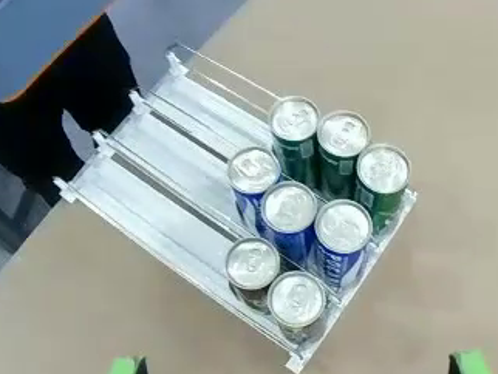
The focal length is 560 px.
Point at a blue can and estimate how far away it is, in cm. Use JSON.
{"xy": [289, 204], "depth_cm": 51.5}
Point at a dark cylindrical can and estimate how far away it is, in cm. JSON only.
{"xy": [382, 164], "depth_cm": 52.6}
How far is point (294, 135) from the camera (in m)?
0.55
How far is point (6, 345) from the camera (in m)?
0.61
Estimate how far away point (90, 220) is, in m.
0.67
